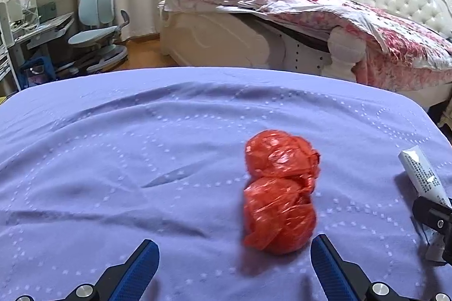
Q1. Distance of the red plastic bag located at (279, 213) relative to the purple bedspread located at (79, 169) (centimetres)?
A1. 16.5 centimetres

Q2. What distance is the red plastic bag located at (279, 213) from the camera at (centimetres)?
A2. 11.8 centimetres

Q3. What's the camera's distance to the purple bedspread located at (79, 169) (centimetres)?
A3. 17.3 centimetres

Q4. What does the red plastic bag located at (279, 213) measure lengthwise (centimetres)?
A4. 7.3 centimetres

